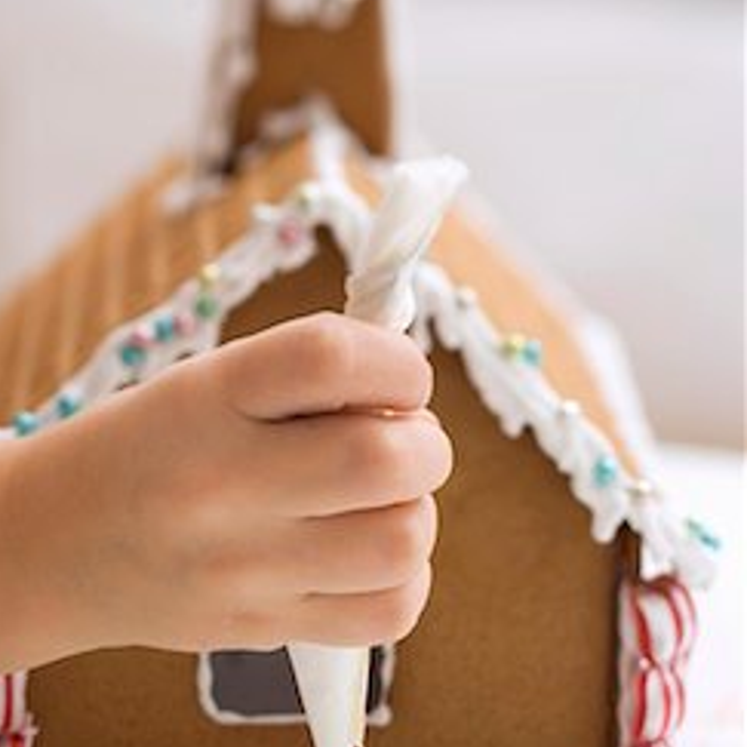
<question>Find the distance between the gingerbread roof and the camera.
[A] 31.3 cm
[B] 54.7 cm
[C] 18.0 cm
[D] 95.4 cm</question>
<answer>[D]</answer>
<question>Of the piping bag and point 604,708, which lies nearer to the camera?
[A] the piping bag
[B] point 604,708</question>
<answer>[A]</answer>
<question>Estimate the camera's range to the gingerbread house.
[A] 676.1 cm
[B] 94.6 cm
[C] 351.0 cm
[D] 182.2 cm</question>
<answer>[B]</answer>
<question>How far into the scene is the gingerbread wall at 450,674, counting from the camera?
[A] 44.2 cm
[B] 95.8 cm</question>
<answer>[B]</answer>
